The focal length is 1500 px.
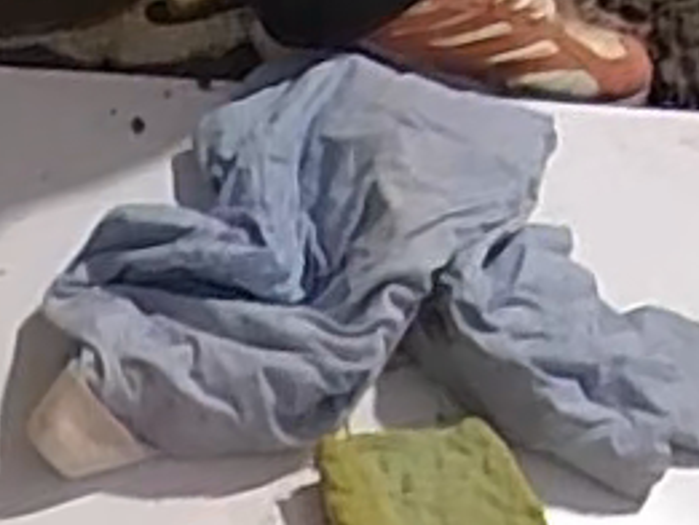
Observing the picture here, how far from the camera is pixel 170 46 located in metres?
1.127

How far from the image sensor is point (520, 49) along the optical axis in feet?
3.654

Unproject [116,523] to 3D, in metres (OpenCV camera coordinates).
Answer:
(-0.126, 0.142, 0.807)

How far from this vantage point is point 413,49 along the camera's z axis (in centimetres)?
108.1

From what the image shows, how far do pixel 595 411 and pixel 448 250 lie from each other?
12.1 centimetres

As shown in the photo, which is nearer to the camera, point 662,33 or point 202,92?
point 202,92

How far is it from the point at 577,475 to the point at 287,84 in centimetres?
32.6

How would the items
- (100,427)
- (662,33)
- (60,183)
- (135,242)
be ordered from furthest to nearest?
(662,33), (60,183), (135,242), (100,427)

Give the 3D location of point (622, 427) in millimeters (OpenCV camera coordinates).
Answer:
(150, 91, 855)

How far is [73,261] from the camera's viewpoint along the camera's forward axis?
879mm

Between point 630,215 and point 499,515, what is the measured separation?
11.66 inches

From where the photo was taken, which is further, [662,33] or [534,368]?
[662,33]

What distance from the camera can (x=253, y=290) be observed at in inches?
34.02

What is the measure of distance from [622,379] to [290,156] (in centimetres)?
25.8

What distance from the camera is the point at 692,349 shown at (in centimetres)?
95.9

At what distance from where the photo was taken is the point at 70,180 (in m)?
0.969

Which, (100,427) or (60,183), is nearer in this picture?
(100,427)

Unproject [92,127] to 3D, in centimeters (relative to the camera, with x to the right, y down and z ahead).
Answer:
(-17.4, -9.2, 100.9)

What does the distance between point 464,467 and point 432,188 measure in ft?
0.555

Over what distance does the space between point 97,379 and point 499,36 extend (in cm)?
47.3

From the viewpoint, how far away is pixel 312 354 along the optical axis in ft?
2.694

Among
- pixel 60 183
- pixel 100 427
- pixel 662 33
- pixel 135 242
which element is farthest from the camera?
pixel 662 33

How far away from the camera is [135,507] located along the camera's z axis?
812 millimetres
